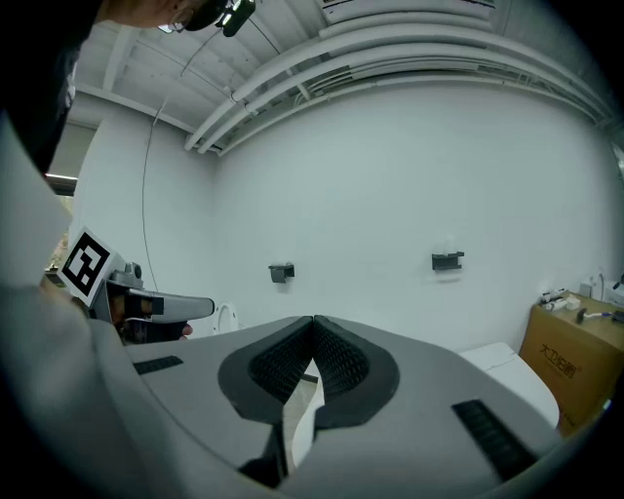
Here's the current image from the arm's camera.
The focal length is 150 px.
point 305,156 depth (from camera):
111 cm
farther of point 278,128 and point 233,303:
point 233,303
depth of point 221,284:
157 cm
point 213,204 compared to point 275,192, nearer:
point 275,192
point 282,275 range from camera:
108 cm
